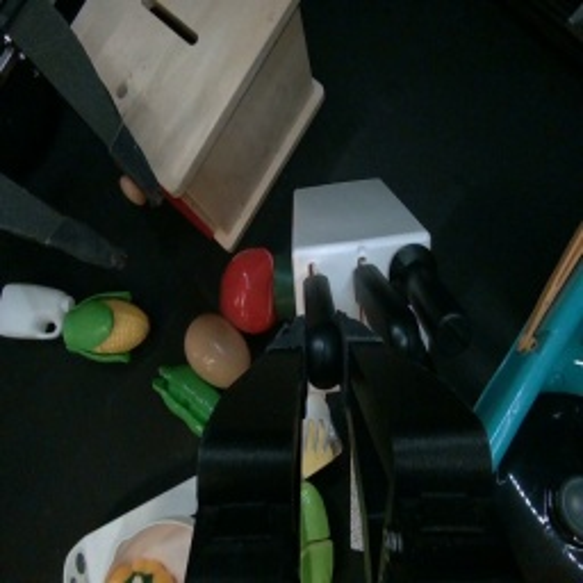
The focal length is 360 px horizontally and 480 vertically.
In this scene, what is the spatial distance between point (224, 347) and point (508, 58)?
0.355m

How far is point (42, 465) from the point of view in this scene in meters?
0.381

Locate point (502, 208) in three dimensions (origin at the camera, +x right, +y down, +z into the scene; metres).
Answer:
(0.196, -0.057, 0.333)

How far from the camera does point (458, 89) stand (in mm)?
362

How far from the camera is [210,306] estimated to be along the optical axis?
1.234 ft

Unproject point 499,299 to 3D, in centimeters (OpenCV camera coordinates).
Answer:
(18.6, 0.7, 31.9)

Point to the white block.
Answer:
[354,224]

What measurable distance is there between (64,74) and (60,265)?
30.3 cm

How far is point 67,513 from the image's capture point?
36.6 cm

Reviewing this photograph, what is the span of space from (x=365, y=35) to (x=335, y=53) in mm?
36

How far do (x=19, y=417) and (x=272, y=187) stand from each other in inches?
13.47

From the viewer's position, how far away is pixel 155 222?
0.409m

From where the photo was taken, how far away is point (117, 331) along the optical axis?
352mm

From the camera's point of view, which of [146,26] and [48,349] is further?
[48,349]

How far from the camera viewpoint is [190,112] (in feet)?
0.889

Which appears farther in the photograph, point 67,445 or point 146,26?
point 67,445

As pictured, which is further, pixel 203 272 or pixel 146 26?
pixel 203 272

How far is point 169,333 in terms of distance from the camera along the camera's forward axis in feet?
1.249

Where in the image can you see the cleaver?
[433, 301]
